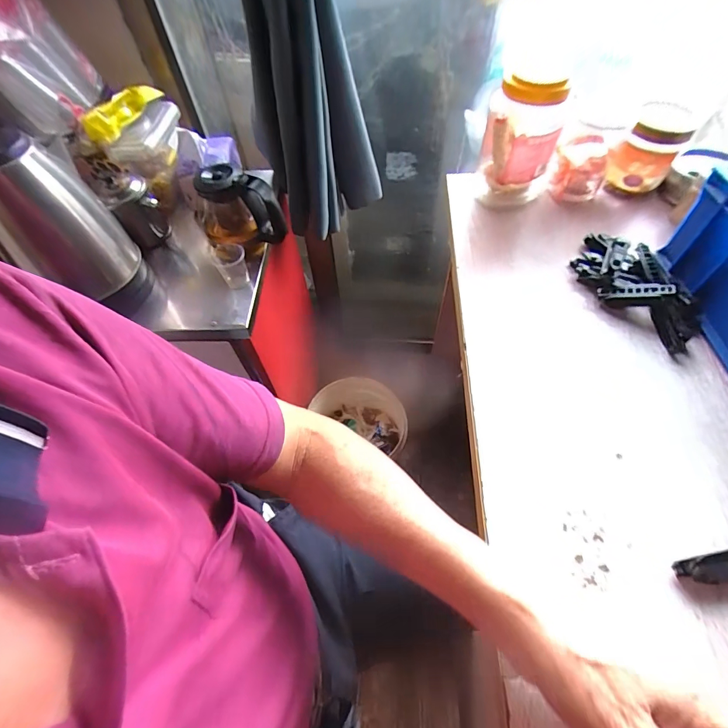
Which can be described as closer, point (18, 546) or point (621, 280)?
point (18, 546)

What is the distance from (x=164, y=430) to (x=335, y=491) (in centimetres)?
14.4

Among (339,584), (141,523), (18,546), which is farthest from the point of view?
(339,584)

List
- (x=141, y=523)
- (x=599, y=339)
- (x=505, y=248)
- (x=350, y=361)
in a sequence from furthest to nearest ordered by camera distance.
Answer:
(x=350, y=361) > (x=505, y=248) > (x=599, y=339) > (x=141, y=523)

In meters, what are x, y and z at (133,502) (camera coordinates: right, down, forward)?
(-0.126, 0.076, 0.206)

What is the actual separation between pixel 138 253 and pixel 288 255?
25.0cm

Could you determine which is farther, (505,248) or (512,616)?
(505,248)

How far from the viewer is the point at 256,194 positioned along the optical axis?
0.584 m

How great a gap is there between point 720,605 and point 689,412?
0.179m

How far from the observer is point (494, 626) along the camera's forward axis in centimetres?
25.0

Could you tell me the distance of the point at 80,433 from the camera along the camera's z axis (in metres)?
0.189

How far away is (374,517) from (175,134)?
0.738 metres

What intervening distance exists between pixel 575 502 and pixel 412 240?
3.562 feet

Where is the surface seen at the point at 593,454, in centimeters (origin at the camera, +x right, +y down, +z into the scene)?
(22.9, 9.0, 37.6)

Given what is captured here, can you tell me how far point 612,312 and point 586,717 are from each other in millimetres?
408

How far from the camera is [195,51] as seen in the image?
0.843 m

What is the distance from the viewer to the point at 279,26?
1.765 ft

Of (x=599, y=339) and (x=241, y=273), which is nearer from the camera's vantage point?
(x=599, y=339)

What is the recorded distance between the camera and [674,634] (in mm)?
295

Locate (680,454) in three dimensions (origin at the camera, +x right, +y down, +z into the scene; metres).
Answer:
(0.308, 0.088, 0.366)

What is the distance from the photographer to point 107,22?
699 mm

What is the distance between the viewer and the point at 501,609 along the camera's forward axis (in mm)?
244

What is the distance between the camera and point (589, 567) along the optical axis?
322 mm
